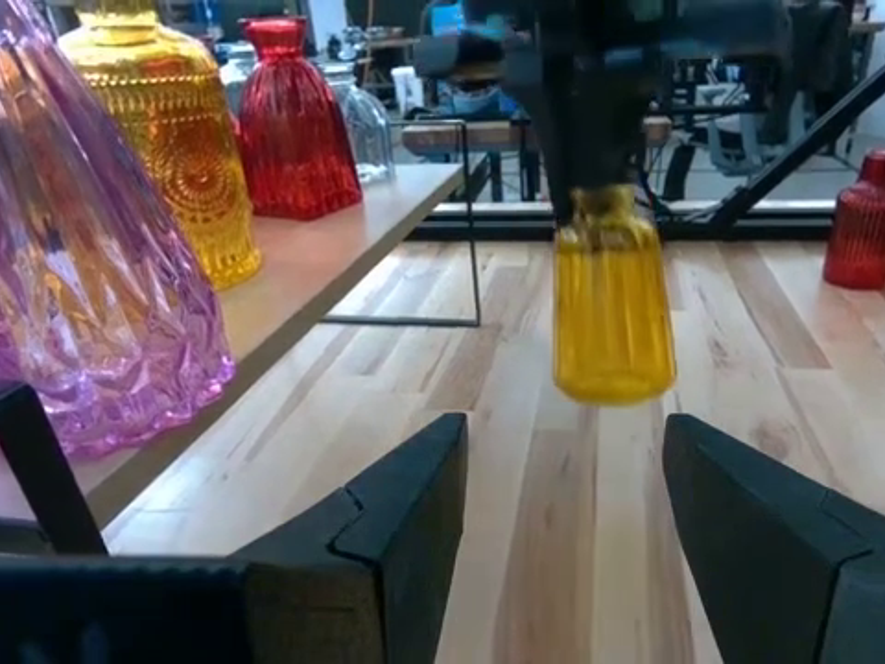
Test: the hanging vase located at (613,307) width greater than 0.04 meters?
yes

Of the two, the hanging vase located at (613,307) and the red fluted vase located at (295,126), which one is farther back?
red fluted vase

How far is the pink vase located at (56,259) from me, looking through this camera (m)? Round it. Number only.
0.14

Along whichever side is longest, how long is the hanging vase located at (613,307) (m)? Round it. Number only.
0.11

